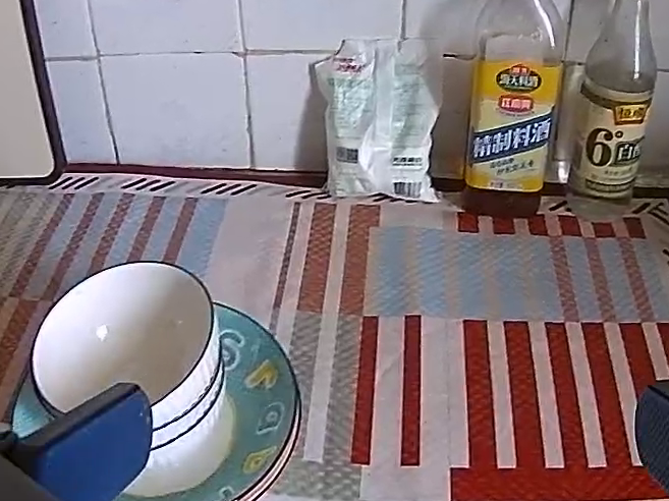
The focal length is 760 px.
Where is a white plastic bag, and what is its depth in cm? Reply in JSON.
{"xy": [383, 90], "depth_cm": 69.7}
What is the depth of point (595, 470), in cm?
50.0
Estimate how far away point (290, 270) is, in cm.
65.5
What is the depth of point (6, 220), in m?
0.697
